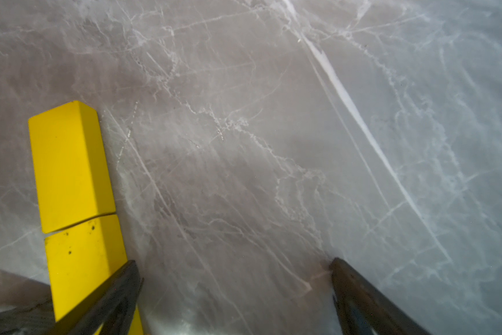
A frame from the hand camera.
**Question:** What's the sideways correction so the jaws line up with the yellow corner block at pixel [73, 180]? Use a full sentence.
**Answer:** Relative to the jaws, the side-to-side position of the yellow corner block at pixel [73, 180] is 0.086 metres left.

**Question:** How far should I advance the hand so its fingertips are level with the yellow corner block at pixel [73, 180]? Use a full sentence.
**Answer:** Measured along the approach axis, the fingertips are short of the yellow corner block at pixel [73, 180] by 0.023 metres.

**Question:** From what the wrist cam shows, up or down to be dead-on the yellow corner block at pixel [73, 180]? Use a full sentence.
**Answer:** In image space, the end effector points at the yellow corner block at pixel [73, 180] after moving up.

